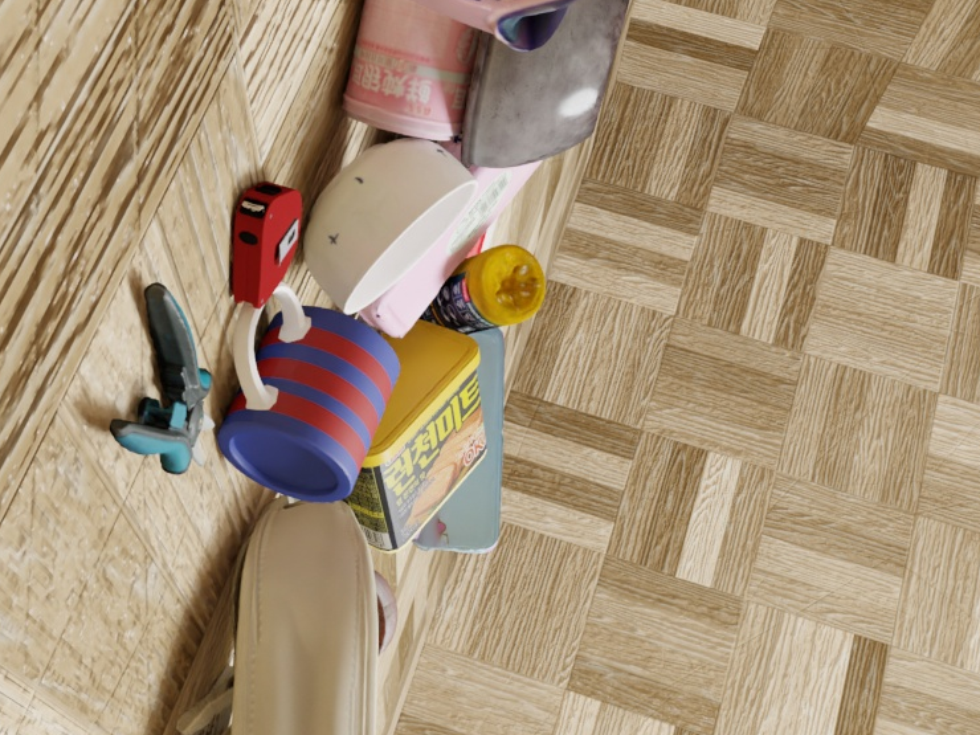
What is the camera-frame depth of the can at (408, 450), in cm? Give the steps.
Opposite edges: (453, 330), (393, 551)
Physical span across the view ~ 15.8 cm
Span in pixels = sqrt((453 - 393)**2 + (551 - 330)**2) = 229 px
Focal length ~ 1220 px
Distance = focal length * physical span / span in pixels = 1220 * 15.8 / 229 = 84.2 cm
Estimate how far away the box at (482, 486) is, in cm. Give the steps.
Opposite edges: (501, 329), (443, 550)
Physical span across the view ~ 18.6 cm
Span in pixels = sqrt((501 - 443)**2 + (550 - 329)**2) = 228 px
Distance = focal length * physical span / span in pixels = 1220 * 18.6 / 228 = 99.5 cm
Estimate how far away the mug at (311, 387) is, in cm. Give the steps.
Opposite edges: (352, 316), (274, 491)
Physical span across the view ~ 9.9 cm
Span in pixels = sqrt((352 - 274)**2 + (491 - 316)**2) = 192 px
Distance = focal length * physical span / span in pixels = 1220 * 9.9 / 192 = 62.9 cm
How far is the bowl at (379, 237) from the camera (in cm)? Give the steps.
Opposite edges: (314, 279), (444, 148)
Physical span across the view ~ 10.2 cm
Span in pixels = sqrt((444 - 314)**2 + (279 - 148)**2) = 185 px
Distance = focal length * physical span / span in pixels = 1220 * 10.2 / 185 = 67.3 cm
